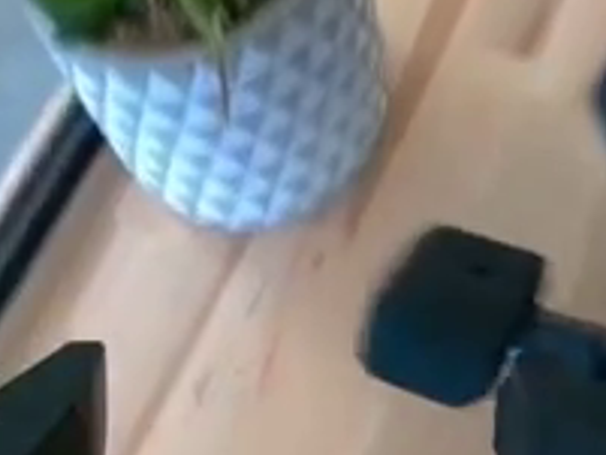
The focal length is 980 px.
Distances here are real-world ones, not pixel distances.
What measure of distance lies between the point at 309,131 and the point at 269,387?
0.109 meters

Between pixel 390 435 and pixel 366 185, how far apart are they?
11.9 centimetres

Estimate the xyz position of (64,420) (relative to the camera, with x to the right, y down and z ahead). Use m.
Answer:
(-0.020, 0.016, 0.082)

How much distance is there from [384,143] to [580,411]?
37.9 cm

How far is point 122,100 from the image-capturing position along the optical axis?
36.9cm

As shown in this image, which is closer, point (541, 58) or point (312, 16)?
point (312, 16)

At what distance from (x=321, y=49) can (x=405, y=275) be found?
0.382 ft

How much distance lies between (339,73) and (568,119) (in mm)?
122

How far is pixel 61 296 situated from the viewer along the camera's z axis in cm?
45.8

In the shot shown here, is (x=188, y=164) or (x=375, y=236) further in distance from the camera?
(x=375, y=236)

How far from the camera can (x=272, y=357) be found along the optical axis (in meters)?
0.421

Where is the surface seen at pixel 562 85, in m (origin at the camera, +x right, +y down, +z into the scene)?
(0.118, -0.065, 0.461)

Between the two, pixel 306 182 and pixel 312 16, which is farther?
pixel 306 182

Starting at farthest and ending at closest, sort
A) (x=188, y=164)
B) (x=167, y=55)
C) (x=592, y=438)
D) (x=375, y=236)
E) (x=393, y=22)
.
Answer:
(x=393, y=22) > (x=375, y=236) > (x=188, y=164) > (x=167, y=55) > (x=592, y=438)

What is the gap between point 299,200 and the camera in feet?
1.432

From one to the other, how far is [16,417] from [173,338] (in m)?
0.357

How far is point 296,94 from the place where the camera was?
1.241 ft

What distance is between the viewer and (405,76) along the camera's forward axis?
48.3cm

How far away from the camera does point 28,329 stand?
453 mm

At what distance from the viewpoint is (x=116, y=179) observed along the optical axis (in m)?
0.489

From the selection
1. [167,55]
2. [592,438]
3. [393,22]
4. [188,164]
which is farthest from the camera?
[393,22]

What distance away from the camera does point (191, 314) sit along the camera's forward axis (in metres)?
0.440

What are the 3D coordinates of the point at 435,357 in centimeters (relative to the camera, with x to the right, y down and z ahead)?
(3.7, 3.7, 28.1)
